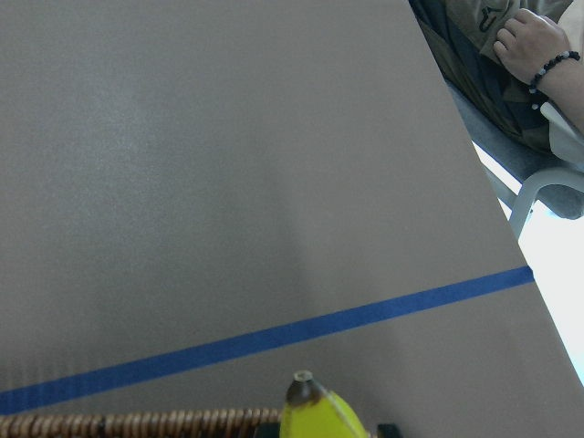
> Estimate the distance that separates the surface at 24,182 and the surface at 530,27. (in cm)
77.8 cm
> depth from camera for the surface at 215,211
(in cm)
23.6 cm
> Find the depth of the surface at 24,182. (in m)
0.222 m
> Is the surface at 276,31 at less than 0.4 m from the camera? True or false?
True
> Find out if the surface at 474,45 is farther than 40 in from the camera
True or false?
False
